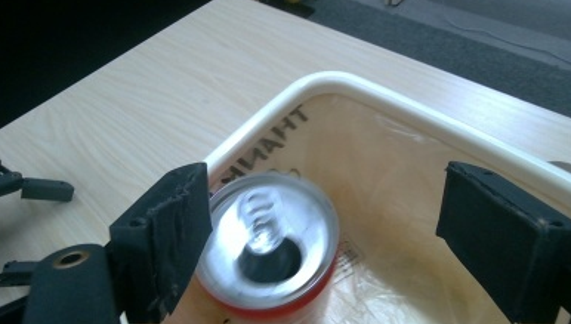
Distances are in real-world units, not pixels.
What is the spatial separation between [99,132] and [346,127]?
1.066ft

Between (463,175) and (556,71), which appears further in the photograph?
(556,71)

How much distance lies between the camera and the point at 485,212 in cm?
7.5

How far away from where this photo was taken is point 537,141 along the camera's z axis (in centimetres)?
30.7

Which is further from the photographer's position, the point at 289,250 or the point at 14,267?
the point at 14,267

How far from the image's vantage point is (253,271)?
114 mm

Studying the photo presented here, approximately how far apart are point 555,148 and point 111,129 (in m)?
0.477

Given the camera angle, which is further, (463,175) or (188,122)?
(188,122)

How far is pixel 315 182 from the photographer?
0.240 metres

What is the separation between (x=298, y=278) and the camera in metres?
0.110

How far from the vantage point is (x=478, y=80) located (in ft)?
4.102

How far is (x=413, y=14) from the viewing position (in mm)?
1549

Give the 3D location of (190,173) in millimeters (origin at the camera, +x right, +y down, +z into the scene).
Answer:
(-26, 3, 87)

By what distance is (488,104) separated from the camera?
0.341 meters

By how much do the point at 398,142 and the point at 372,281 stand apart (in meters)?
0.129

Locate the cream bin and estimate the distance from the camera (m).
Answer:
[426, 127], 0.153 m

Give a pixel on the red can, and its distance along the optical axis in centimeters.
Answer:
(268, 249), 11.8 centimeters

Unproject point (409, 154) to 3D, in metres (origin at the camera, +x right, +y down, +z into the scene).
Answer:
(0.067, -0.004, 0.173)
